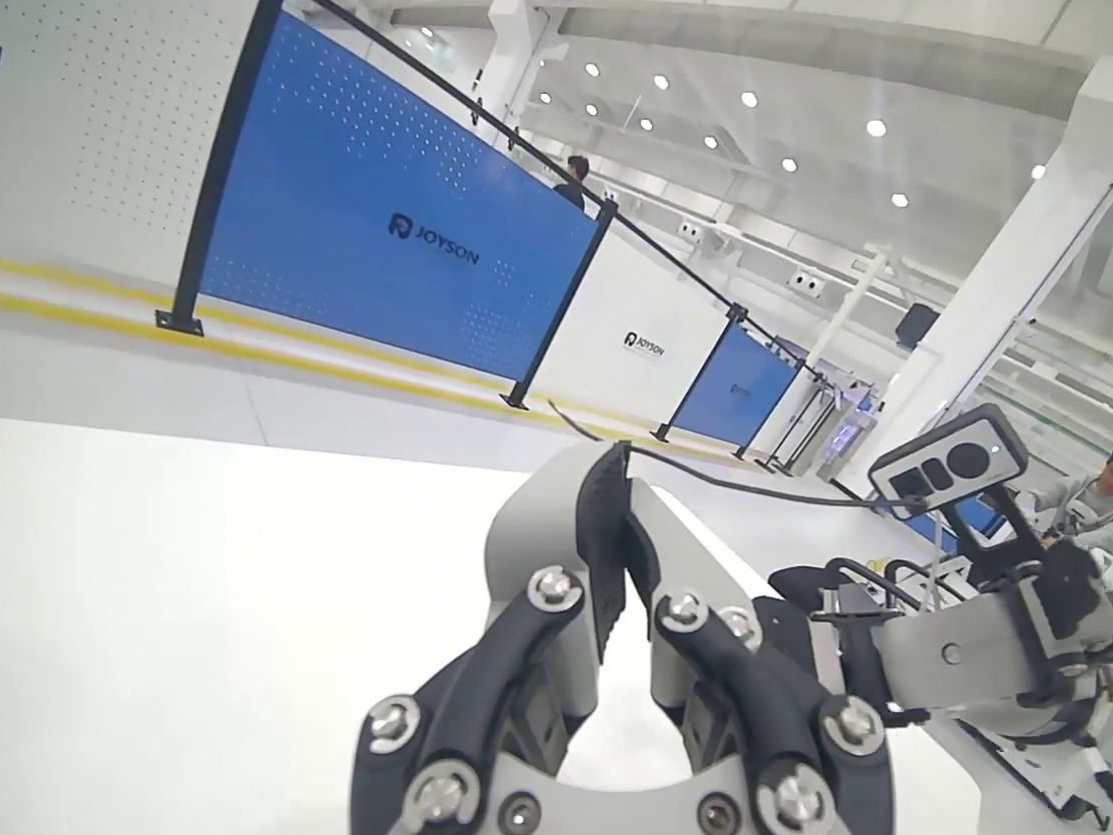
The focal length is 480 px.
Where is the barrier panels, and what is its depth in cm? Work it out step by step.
Pixel: (369, 234)
Opposite edges: (235, 150), (580, 260)
Apparent span = √((580 − 235)² + (260 − 150)²) = 362 px
Physical span ≈ 145.1 cm
Distance = focal length × physical span / apparent span = 480 × 145.1 / 362 = 192.4 cm
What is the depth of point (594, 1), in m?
4.10
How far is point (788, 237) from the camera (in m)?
5.34
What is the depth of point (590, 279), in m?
2.63
